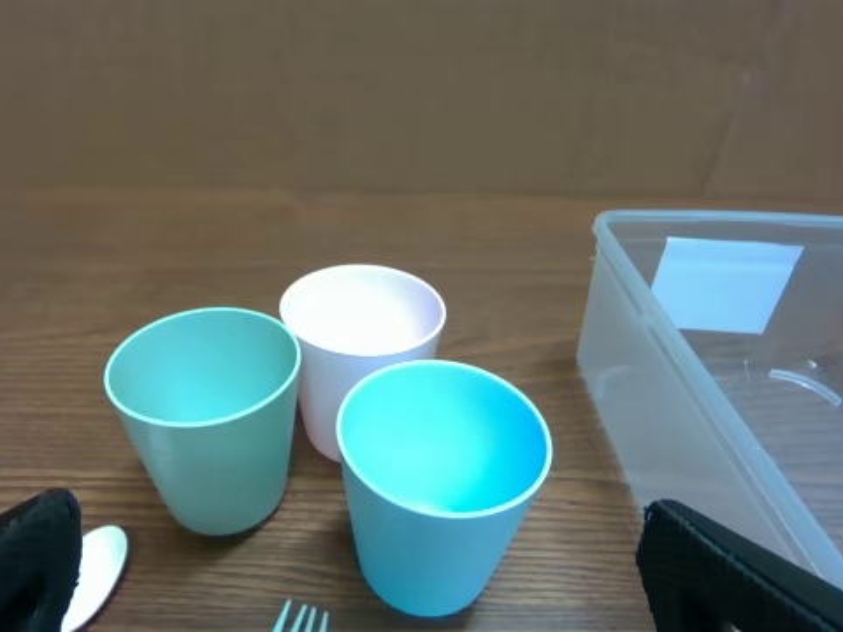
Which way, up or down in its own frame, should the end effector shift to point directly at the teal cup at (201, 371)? Move the gripper down.
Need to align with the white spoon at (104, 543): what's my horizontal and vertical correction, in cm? You'd go 11.4cm left and 12.7cm down.
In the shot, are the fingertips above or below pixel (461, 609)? In the shot, the fingertips are above pixel (461, 609).
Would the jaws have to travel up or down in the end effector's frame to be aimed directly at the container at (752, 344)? Move the gripper down.
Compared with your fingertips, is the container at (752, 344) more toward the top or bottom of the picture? The container at (752, 344) is nearer the top of the picture than the fingertips.
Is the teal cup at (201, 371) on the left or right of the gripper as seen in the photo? Left for the teal cup at (201, 371).
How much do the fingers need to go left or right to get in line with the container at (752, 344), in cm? It comes to 25.2cm right.
